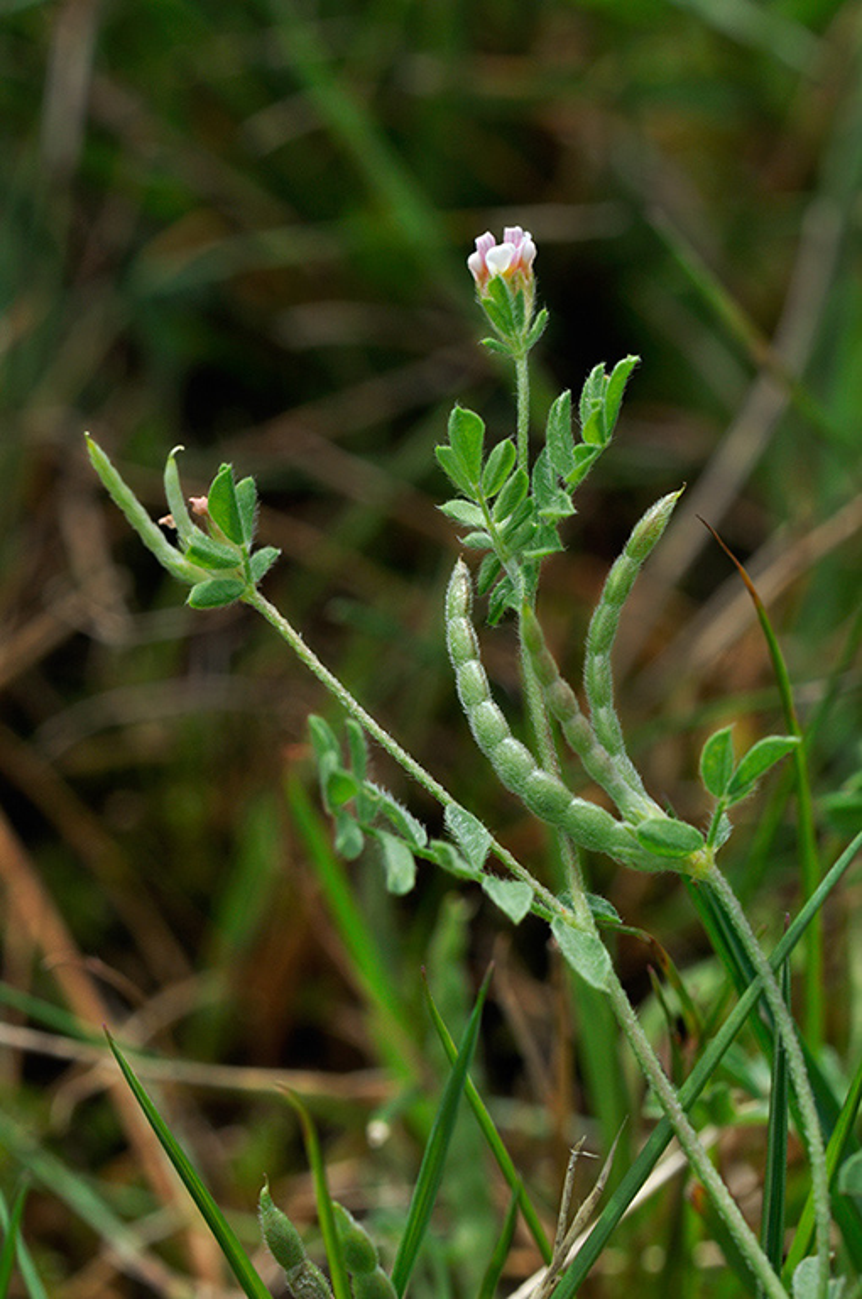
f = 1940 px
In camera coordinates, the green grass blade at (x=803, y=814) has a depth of 12.5 cm.
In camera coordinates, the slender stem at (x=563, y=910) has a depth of 10.0 cm.
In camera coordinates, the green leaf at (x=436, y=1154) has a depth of 10.6 cm.
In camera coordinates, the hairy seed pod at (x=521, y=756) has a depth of 9.9 cm.
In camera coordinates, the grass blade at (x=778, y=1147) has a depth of 10.5 cm.
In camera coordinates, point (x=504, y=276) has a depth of 10.4 cm.
